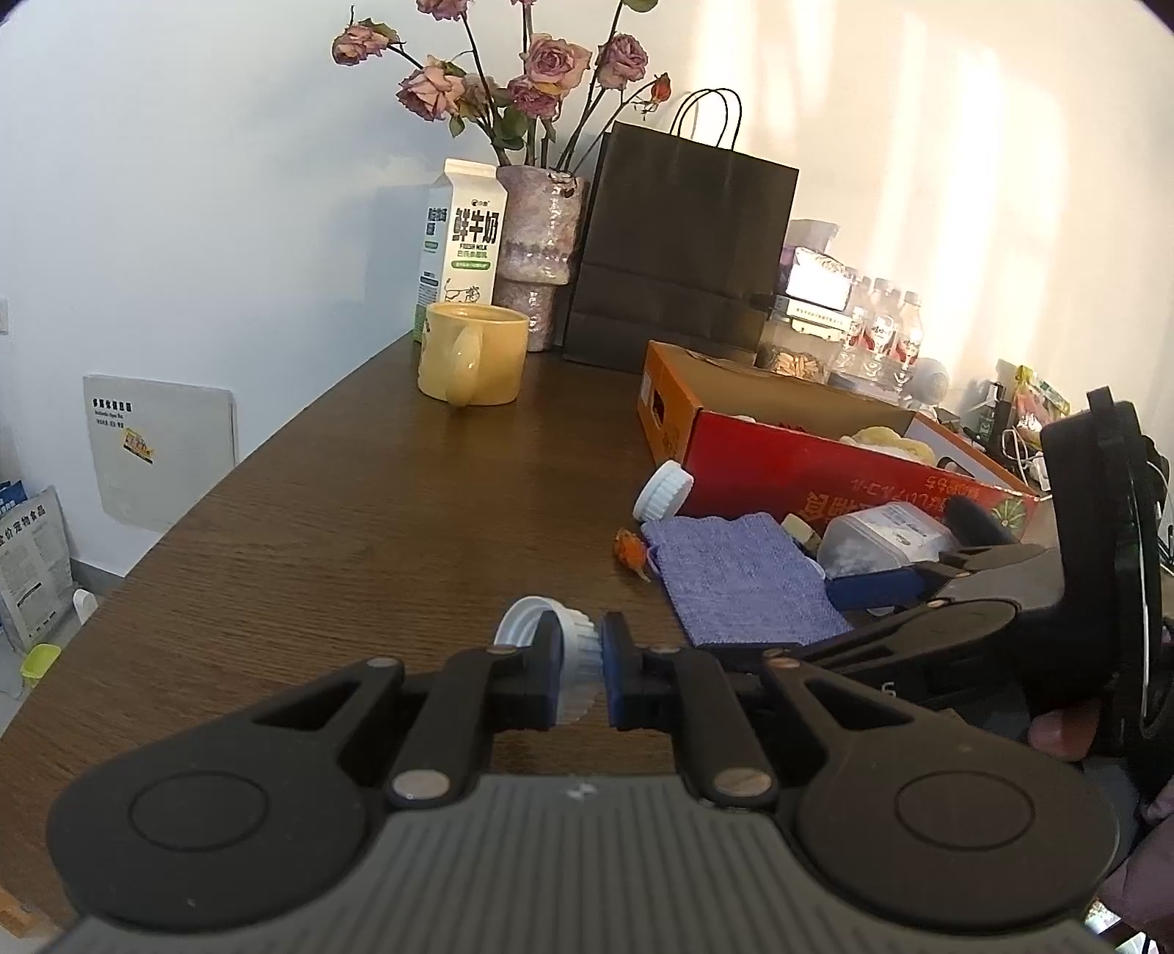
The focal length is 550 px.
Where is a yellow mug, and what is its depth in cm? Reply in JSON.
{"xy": [470, 346], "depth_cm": 41.0}
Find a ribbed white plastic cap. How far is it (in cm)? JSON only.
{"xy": [670, 485], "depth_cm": 30.7}
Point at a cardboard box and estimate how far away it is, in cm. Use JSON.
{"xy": [784, 461], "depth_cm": 32.9}
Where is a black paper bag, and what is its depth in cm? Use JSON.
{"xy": [687, 223], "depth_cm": 63.4}
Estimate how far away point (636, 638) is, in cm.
23.5
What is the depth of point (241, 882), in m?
0.036
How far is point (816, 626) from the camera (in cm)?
25.1
